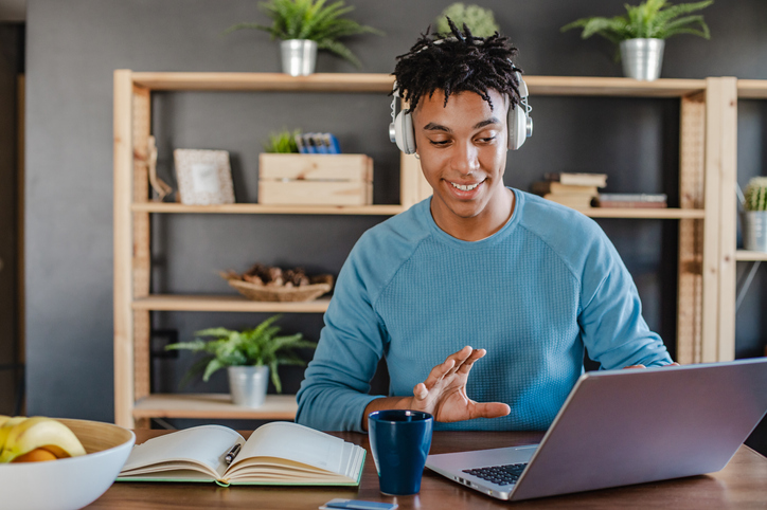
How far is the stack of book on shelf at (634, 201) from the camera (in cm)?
251.6
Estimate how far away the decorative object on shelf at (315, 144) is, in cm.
250.0
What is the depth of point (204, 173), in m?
2.58
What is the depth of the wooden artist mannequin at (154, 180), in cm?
259.2
